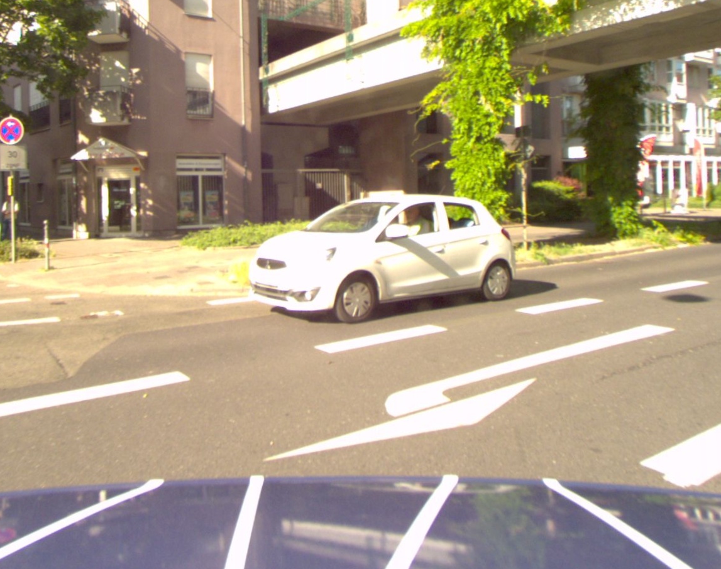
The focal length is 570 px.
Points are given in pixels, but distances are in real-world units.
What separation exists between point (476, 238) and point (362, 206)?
20.5m

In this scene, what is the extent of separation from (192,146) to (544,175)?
59.0ft

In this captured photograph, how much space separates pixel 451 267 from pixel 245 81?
14816 millimetres

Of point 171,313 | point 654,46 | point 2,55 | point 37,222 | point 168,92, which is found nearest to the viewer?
point 171,313

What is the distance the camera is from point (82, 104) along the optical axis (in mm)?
17372

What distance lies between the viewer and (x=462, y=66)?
12.6 metres

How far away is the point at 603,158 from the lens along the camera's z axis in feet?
54.0

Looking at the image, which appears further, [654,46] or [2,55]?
[654,46]

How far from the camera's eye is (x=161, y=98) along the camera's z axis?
17.6 m

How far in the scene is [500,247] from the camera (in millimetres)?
8254

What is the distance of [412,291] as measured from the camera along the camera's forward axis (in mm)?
7100

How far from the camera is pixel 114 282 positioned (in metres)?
10.2

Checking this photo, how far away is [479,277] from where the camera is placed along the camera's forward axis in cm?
791

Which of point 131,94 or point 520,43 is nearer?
point 520,43

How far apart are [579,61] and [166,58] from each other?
40.4 ft

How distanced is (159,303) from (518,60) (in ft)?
30.3

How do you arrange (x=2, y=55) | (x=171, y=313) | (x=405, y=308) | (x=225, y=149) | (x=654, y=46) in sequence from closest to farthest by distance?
(x=405, y=308) < (x=171, y=313) < (x=2, y=55) < (x=654, y=46) < (x=225, y=149)

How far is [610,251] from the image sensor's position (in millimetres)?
16362

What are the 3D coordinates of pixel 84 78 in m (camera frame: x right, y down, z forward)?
(-7.55, -5.52, 13.88)

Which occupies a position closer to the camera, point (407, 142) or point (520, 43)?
point (520, 43)

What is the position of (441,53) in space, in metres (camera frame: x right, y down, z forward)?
(1.76, -5.27, 12.91)

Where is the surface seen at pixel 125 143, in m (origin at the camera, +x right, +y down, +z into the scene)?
(-7.94, -4.65, 17.66)

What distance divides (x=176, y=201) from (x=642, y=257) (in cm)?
1342
